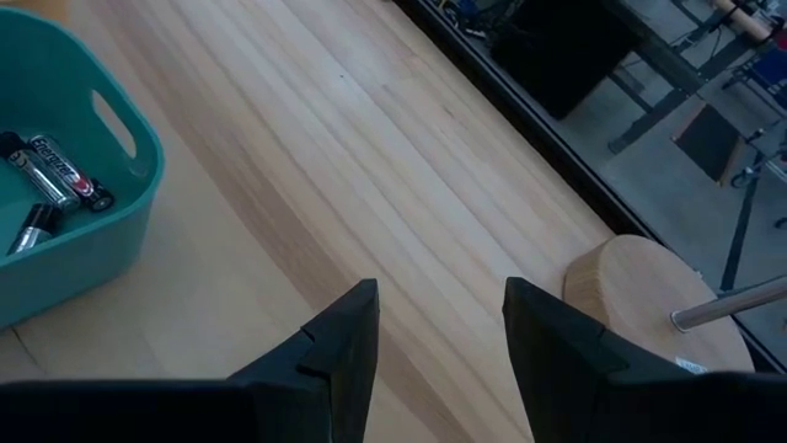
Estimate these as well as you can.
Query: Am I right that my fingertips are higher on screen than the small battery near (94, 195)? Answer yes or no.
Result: No.
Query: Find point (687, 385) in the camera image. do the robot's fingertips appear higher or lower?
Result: Higher.
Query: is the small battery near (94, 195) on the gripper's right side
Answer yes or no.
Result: No.
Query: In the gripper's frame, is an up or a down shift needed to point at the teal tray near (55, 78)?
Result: Up.
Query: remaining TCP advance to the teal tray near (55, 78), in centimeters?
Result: Around 8.1 cm.
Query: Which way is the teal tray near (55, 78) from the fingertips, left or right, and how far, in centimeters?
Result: 15.2 cm left.
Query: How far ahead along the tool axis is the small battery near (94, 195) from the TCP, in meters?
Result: Around 0.076 m.
